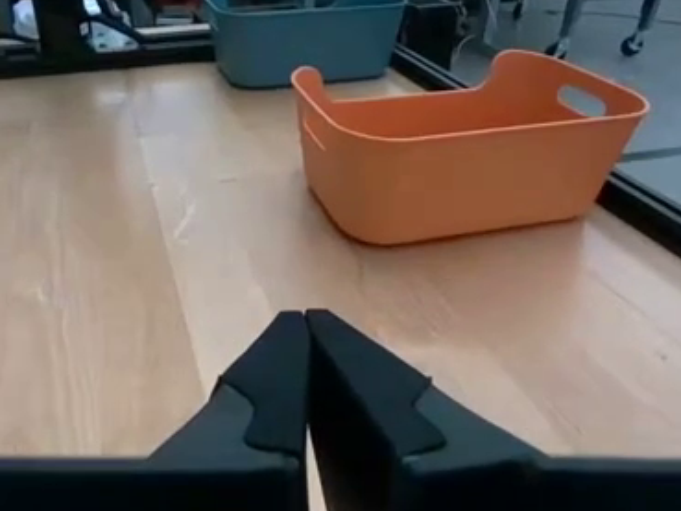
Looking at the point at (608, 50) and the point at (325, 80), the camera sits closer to the point at (325, 80).
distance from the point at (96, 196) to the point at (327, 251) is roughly 17.5cm
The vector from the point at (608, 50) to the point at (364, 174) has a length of 409.0cm.
